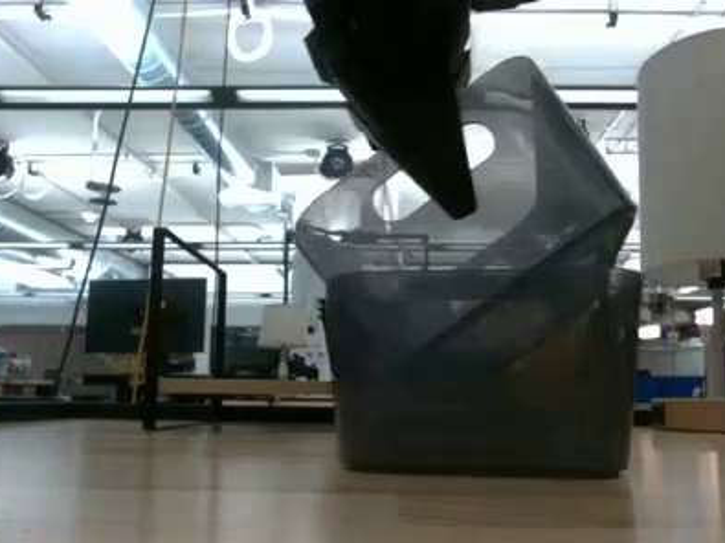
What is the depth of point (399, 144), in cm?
23.8
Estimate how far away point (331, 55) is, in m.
0.22
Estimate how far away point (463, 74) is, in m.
0.27
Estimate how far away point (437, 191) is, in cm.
24.1
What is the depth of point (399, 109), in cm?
23.7
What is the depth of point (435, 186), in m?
0.24
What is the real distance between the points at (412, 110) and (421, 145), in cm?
1.4
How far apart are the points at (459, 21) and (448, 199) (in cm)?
6.6
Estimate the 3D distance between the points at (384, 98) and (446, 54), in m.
0.03
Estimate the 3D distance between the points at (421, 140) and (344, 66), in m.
0.04
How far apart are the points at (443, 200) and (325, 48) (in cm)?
7.3
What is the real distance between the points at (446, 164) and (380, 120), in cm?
3.1
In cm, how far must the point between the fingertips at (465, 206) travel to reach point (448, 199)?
0.9
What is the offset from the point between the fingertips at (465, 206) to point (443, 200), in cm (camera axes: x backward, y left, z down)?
0.1, 0.9, -0.2
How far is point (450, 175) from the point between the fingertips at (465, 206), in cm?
1.5
